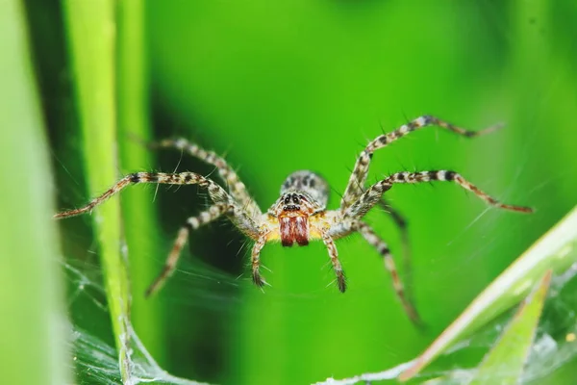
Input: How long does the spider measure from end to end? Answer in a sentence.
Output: That's around 3.0 cm.
